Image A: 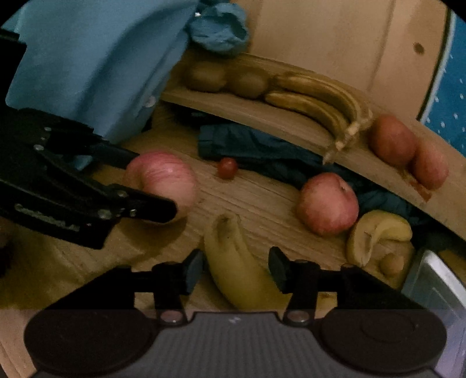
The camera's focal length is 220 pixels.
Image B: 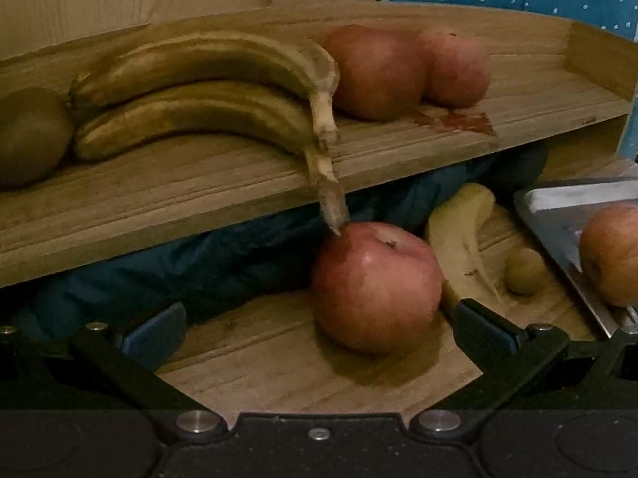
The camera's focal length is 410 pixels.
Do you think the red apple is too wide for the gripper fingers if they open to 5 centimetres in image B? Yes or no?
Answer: yes
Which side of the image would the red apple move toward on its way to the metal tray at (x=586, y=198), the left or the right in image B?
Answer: right
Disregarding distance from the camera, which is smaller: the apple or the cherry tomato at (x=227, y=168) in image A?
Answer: cherry tomato
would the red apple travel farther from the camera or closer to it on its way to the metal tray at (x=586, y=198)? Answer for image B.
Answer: farther
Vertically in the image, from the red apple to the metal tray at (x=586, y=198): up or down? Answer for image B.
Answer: up
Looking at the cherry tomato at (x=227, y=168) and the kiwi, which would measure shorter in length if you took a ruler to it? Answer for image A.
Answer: cherry tomato
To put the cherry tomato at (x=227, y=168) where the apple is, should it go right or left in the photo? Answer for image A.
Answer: right
